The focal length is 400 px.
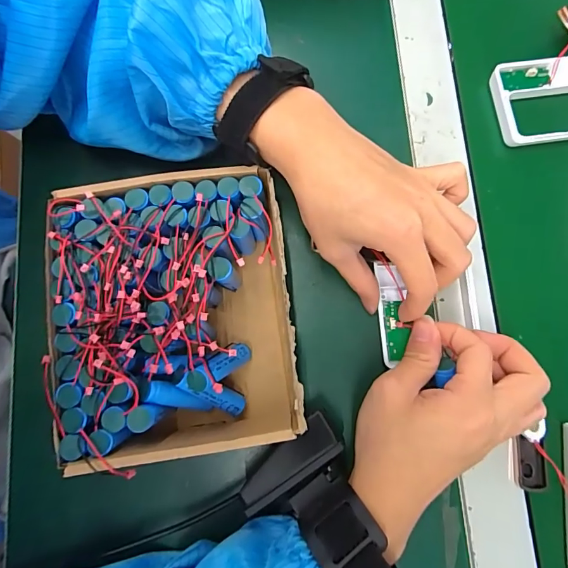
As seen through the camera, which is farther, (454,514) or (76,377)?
(454,514)

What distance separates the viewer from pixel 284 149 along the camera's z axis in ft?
0.731

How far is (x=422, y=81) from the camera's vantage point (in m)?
0.311

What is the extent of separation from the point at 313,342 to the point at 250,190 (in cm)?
11.8

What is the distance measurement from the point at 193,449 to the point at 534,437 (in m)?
0.222

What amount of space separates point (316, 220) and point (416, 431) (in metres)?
0.129

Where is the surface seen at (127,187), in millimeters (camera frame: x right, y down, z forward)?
(-96, -60, 247)

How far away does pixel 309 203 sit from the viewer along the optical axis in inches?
9.04

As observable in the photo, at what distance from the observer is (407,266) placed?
0.218 meters

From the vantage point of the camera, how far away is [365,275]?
26.0 cm

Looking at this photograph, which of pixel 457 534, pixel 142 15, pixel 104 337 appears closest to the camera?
pixel 142 15

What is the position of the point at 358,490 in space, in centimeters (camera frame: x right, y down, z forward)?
(4.1, 11.2, 22.0)

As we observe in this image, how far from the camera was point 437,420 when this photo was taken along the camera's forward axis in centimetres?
21.3

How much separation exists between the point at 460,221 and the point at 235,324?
0.164m

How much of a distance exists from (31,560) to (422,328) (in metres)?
0.288

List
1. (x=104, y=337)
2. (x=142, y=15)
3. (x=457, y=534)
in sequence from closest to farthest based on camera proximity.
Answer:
(x=142, y=15), (x=104, y=337), (x=457, y=534)

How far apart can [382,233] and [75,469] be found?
0.687 feet

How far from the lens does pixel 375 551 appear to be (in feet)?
0.673

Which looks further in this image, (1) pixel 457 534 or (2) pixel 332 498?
(1) pixel 457 534

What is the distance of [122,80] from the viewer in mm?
238

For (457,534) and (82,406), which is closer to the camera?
(82,406)

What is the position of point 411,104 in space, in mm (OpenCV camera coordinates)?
(102, -143, 309)

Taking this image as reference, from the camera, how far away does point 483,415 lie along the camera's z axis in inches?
8.32
